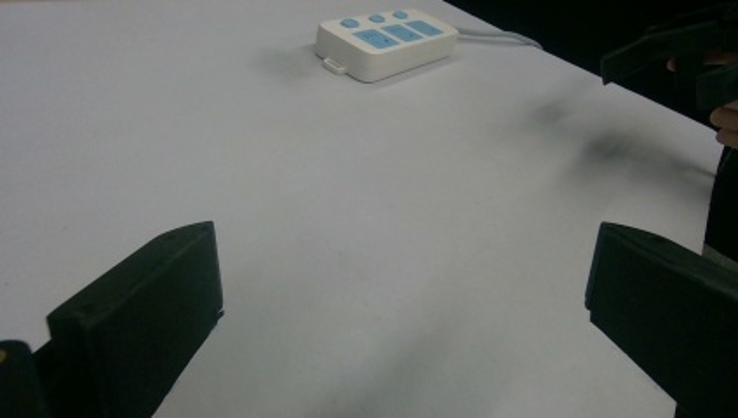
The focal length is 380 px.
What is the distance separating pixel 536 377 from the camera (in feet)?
0.56

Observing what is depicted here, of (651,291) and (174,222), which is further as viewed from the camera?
(174,222)

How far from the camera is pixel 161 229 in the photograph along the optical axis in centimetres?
18.3

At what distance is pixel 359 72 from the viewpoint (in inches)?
13.08

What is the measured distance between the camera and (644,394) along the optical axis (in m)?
0.18

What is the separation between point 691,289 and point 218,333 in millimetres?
152

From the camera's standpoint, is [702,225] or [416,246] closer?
[416,246]

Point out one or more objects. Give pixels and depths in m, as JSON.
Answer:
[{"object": "power strip", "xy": [389, 40], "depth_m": 0.346}]

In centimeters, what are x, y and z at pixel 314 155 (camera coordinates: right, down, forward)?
(-3.6, -3.5, 24.9)

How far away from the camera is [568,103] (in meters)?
0.41

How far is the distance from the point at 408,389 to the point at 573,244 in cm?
15.6

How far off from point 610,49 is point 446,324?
554mm

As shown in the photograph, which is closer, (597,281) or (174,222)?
(597,281)

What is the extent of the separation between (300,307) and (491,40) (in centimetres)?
46.9

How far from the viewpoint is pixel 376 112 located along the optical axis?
307 mm

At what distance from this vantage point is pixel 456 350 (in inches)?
6.80

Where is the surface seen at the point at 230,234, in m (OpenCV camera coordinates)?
(-0.070, 0.013, 0.191)

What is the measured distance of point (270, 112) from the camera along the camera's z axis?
0.27 m
